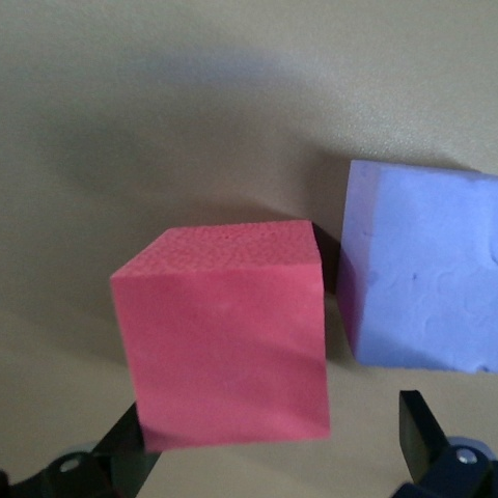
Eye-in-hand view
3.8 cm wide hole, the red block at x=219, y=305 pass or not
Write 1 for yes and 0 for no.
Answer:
0
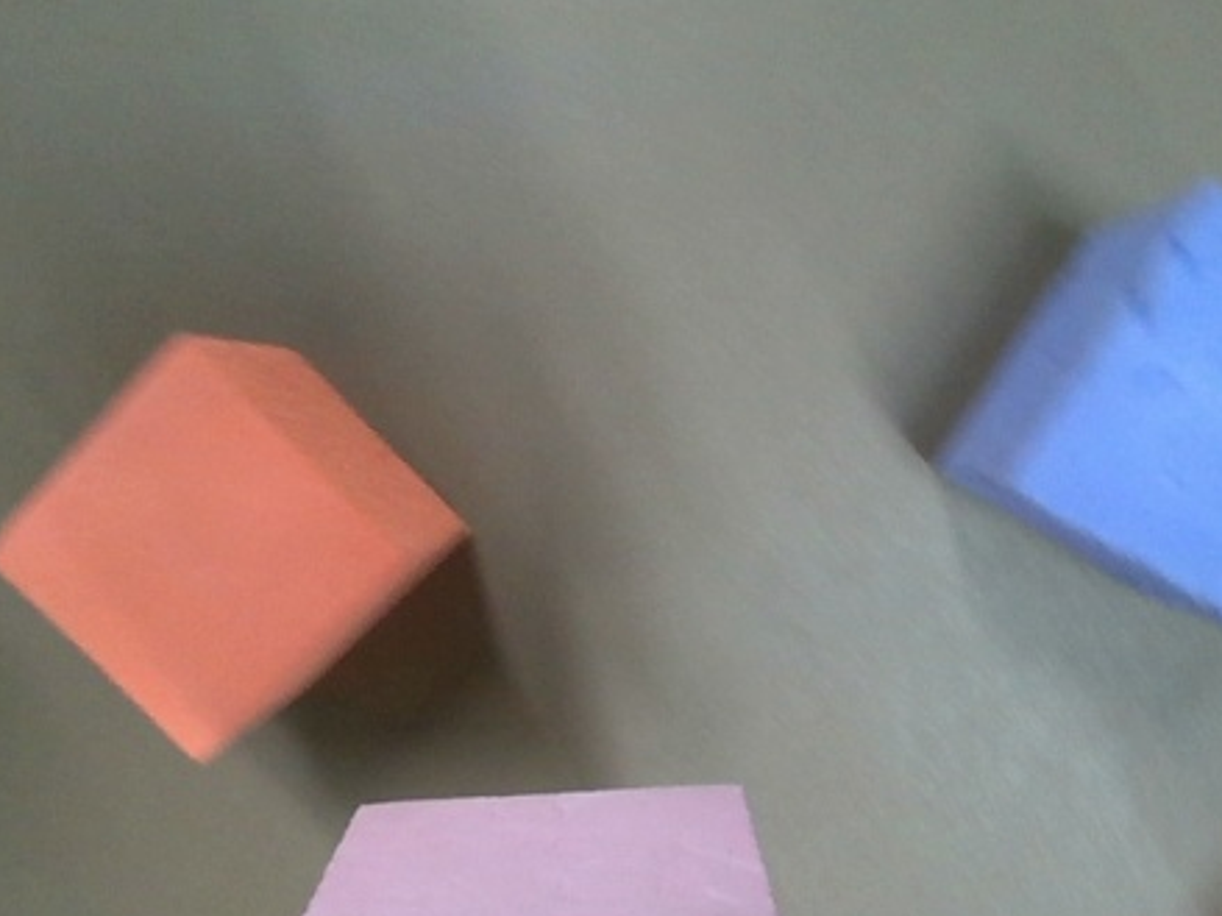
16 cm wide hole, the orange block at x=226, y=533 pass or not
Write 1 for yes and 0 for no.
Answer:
1
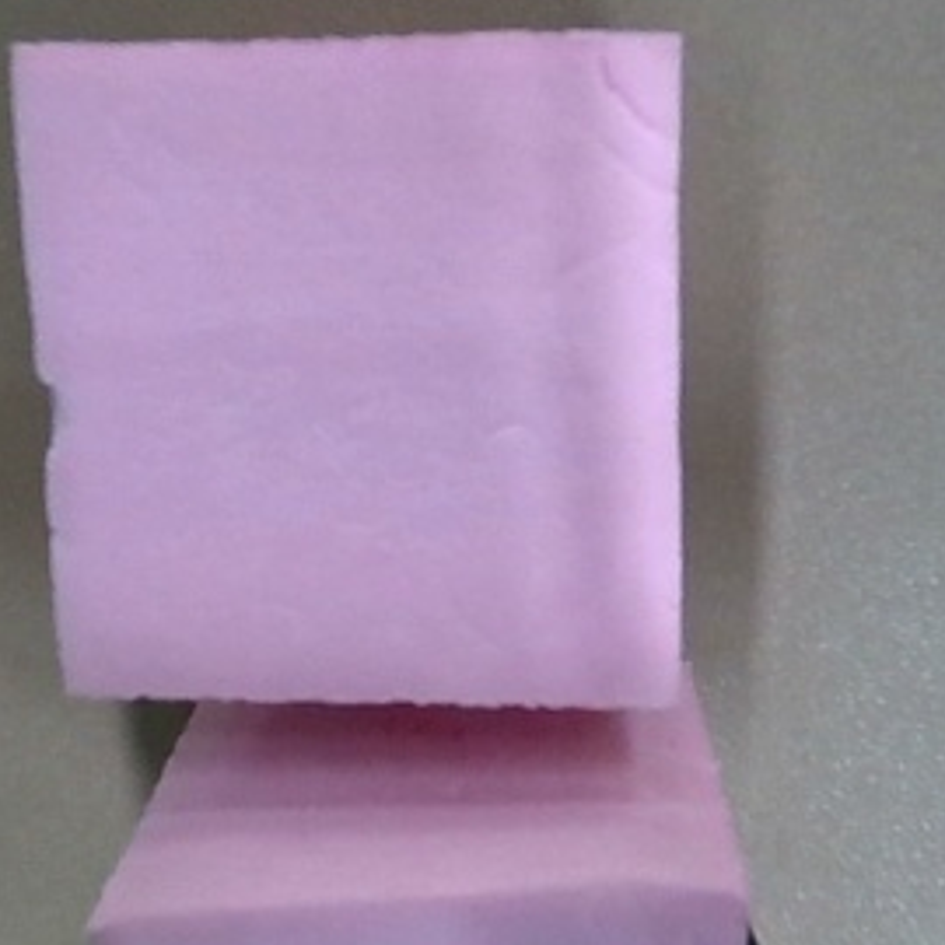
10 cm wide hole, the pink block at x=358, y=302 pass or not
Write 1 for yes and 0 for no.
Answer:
1
